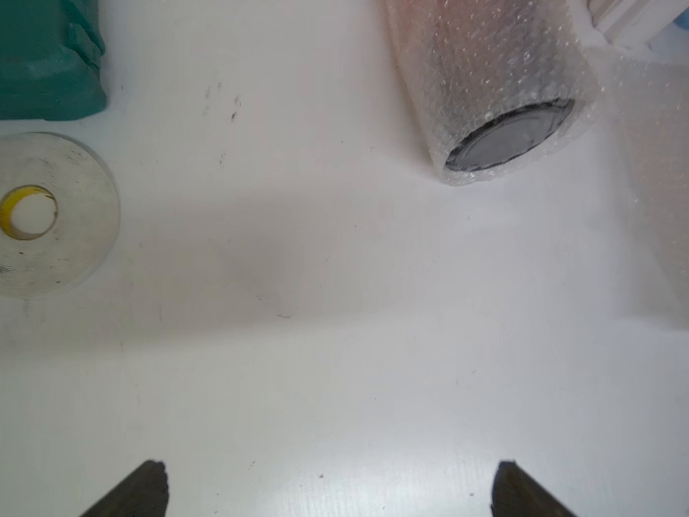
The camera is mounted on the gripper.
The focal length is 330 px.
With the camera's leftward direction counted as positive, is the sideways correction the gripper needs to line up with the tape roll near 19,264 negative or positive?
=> Positive
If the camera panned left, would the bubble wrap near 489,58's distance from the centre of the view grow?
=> Yes
